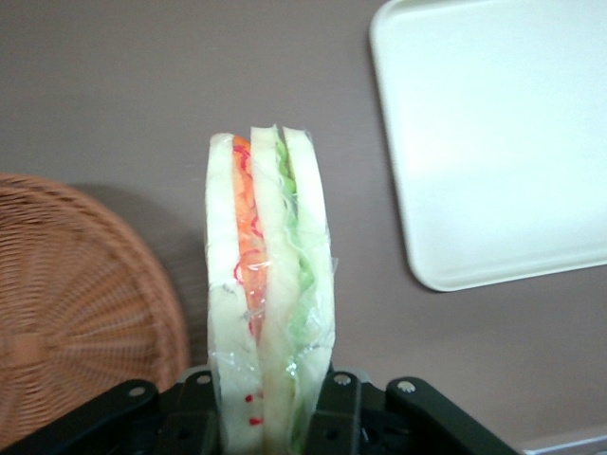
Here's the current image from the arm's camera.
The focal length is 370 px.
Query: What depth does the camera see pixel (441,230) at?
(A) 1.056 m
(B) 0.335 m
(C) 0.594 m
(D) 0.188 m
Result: (B) 0.335 m
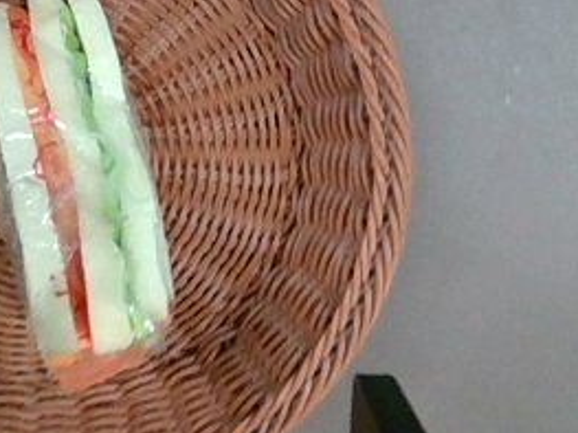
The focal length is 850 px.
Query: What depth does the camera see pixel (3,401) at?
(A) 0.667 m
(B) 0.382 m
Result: (B) 0.382 m
